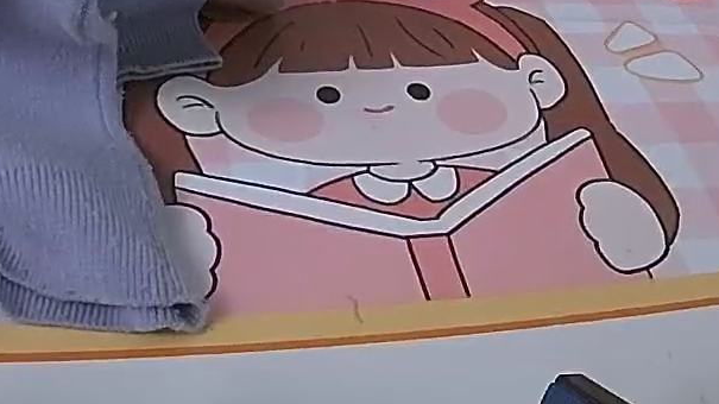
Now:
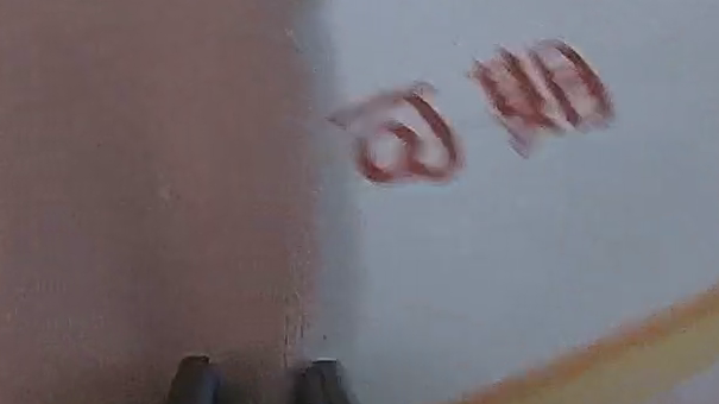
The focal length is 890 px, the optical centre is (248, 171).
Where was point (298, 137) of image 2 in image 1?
out of view
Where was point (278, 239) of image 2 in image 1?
out of view
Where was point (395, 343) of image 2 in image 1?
out of view
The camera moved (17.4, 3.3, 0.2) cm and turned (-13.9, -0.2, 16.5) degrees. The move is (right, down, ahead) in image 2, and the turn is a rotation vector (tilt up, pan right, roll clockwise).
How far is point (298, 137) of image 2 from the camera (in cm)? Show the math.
Same point in image 1: out of view, so can't triangulate
Depth ≈ 18.2 cm
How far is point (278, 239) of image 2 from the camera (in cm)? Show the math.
Same point in image 1: out of view, so can't triangulate
Depth ≈ 16.6 cm
